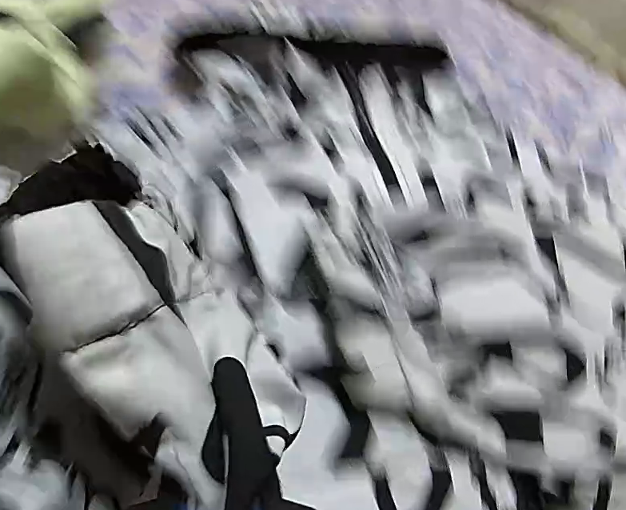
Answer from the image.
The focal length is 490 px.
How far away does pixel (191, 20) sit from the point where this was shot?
60 cm
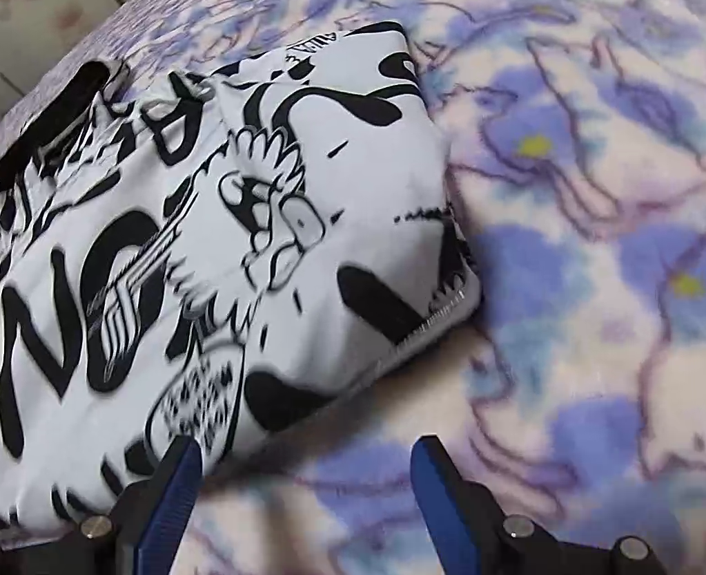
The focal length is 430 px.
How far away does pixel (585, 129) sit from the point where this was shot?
14 cm
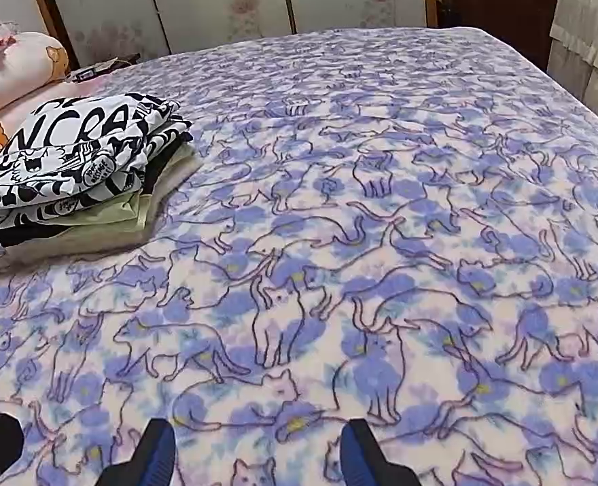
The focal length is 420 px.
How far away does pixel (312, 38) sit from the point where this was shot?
132 cm
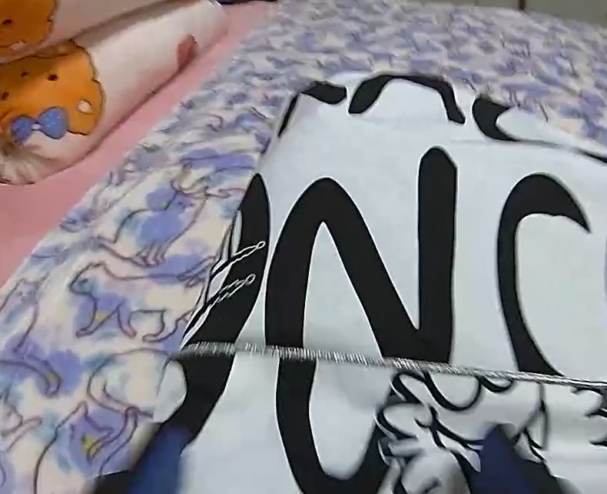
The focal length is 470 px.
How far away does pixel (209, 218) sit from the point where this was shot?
50 cm
